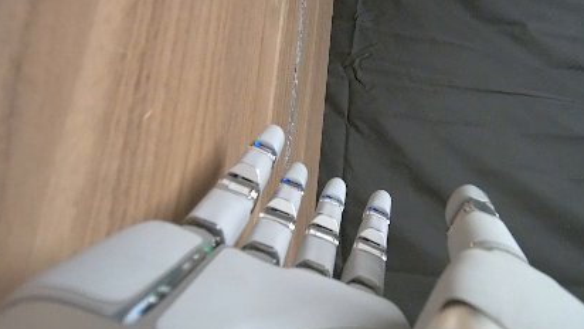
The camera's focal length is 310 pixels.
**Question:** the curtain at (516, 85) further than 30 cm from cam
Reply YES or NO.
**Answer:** YES

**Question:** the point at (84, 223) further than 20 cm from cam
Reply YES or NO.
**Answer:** NO

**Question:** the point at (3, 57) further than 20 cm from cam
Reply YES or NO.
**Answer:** NO

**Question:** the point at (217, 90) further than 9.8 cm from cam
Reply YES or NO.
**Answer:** YES

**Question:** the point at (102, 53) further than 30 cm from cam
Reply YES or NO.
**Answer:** NO

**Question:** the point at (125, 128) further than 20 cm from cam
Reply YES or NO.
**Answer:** NO

